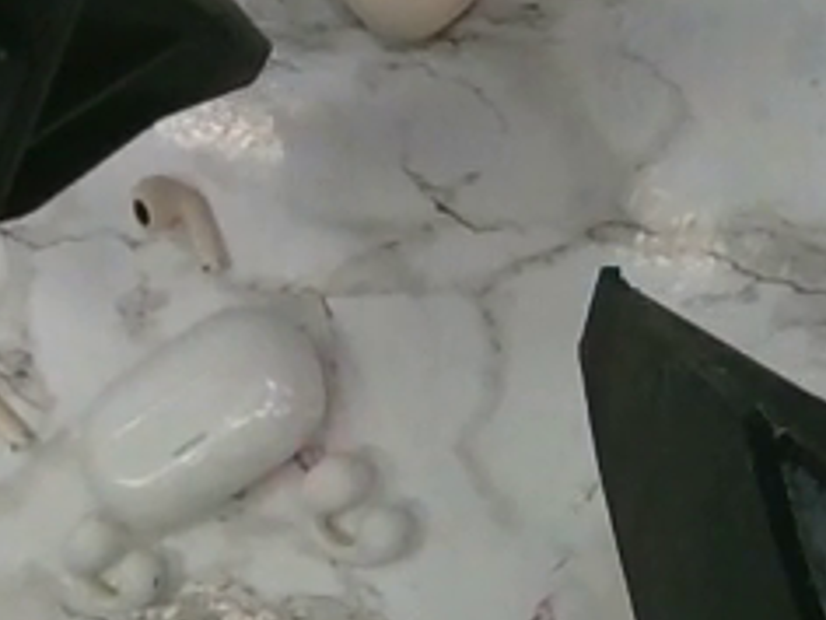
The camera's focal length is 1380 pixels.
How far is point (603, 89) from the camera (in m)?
0.33
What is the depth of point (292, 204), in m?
0.36
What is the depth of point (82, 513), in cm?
36.4
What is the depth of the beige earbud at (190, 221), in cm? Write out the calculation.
Physical size ≈ 2.9 cm
Edges: (137, 185), (226, 246)
Apparent size = √((226 − 137)² + (246 − 185)²) = 108 px
Distance from the camera = focal length × physical size / apparent size = 1380 × 2.9 / 108 = 37.1 cm
